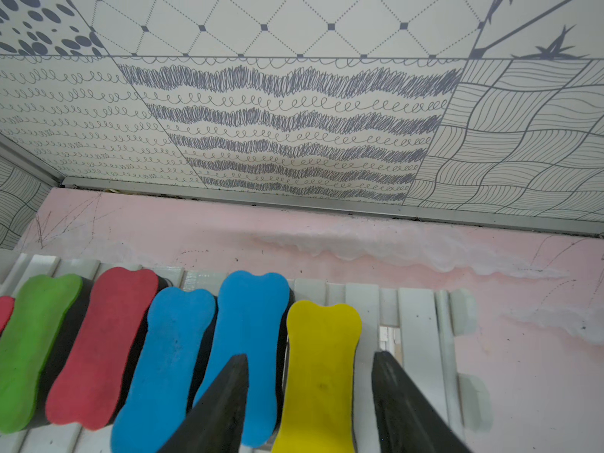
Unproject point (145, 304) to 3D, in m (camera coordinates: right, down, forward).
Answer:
(-0.085, 0.040, 0.140)

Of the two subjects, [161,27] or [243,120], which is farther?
[243,120]

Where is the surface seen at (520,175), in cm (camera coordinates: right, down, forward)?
(32.9, -7.2, 37.3)

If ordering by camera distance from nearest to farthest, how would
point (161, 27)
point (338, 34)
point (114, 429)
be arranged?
point (114, 429) < point (338, 34) < point (161, 27)

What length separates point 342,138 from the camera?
36.6cm

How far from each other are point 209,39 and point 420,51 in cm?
22.4

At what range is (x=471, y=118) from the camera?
304 mm

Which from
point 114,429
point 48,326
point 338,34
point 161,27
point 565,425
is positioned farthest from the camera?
point 565,425

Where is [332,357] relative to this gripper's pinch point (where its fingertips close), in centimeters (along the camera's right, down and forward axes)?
(1.1, 0.7, 2.0)

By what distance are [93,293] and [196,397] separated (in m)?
0.084

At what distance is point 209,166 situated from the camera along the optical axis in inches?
19.17

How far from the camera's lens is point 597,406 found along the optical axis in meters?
0.329

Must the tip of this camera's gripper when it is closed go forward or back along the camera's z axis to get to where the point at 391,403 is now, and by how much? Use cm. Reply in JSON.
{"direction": "back", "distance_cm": 1.8}

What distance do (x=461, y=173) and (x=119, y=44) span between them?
489mm

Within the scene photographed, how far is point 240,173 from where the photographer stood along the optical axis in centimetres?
48.9

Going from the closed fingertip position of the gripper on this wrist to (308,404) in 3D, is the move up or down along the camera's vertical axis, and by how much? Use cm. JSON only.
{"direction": "down", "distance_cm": 2.1}

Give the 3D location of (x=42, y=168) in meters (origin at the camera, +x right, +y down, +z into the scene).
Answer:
(-0.587, -0.123, 0.582)

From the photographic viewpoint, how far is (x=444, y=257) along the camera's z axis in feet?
1.414

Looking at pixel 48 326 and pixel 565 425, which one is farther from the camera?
pixel 565 425

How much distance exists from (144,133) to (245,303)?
42.4cm

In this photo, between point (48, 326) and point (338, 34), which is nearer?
point (48, 326)

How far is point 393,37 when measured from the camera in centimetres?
24.3

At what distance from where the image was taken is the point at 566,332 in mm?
367

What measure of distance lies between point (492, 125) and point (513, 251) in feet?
0.750

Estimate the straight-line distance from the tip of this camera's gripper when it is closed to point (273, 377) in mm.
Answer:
31

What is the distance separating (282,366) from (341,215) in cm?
38.2

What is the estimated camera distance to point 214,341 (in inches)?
5.08
